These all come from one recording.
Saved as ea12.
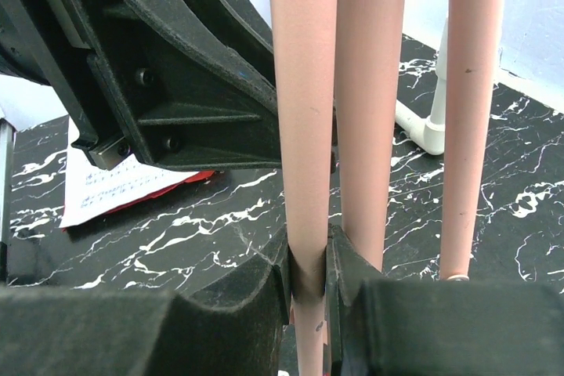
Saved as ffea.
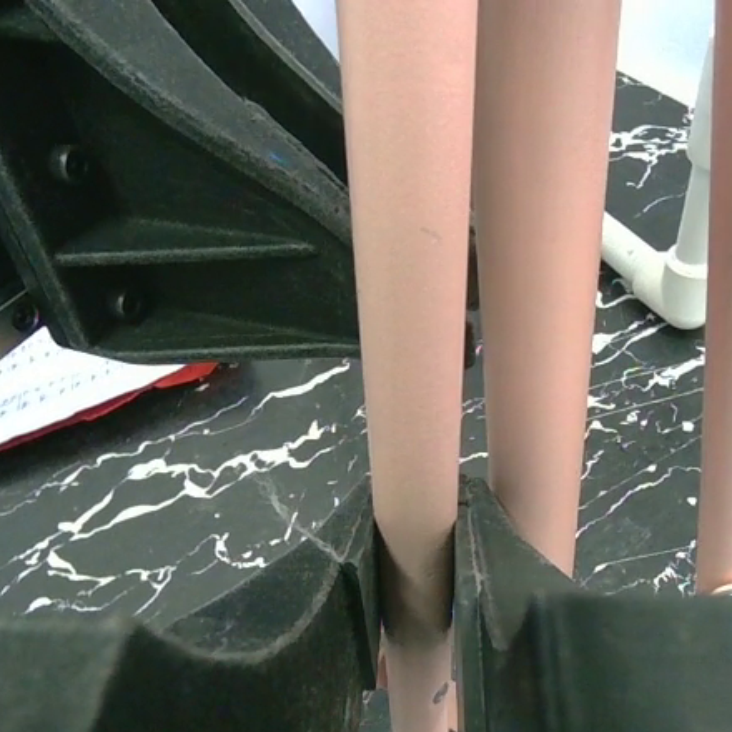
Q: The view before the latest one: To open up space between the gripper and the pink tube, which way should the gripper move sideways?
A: Left
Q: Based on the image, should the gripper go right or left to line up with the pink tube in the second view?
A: Right
